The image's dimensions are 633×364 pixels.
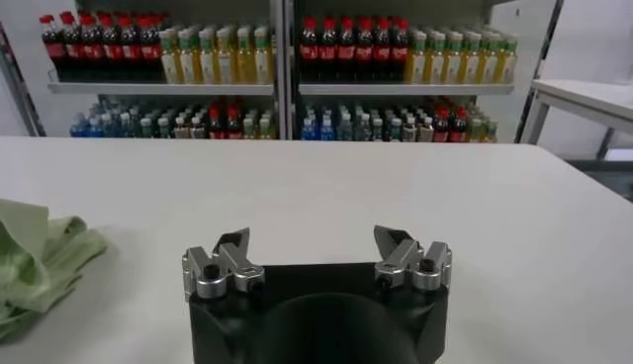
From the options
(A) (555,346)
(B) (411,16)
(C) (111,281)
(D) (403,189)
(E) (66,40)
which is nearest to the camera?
(A) (555,346)

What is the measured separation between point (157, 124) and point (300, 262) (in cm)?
131.1

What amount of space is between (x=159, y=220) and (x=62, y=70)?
51.53 inches

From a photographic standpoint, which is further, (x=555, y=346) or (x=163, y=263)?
(x=163, y=263)

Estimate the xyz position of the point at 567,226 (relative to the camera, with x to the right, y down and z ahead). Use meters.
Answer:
(0.277, 0.045, 0.364)

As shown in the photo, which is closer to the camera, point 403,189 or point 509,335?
point 509,335

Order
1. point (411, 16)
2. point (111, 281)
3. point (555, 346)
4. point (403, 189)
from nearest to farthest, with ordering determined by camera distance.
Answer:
point (555, 346) < point (111, 281) < point (403, 189) < point (411, 16)

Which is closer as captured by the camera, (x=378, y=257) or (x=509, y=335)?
(x=509, y=335)

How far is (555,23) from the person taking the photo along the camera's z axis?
1.135m

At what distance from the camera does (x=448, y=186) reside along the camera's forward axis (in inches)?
17.31

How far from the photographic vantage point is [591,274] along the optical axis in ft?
0.981

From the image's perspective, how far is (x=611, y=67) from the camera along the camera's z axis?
6.218 ft

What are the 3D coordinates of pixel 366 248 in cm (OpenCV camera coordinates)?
(4.6, 6.2, 32.5)

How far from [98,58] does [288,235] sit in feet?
4.317

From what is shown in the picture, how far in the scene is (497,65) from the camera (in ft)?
4.206

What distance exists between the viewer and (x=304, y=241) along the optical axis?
332 millimetres

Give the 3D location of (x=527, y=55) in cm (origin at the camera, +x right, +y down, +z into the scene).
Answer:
(81.5, -51.0, 127.8)

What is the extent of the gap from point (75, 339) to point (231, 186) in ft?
0.763

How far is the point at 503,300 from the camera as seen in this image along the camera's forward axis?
27.0 cm

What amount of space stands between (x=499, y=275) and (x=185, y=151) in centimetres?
46.0

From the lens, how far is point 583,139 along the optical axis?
2096 millimetres

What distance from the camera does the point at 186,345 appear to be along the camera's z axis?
8.98 inches

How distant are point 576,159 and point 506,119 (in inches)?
44.75
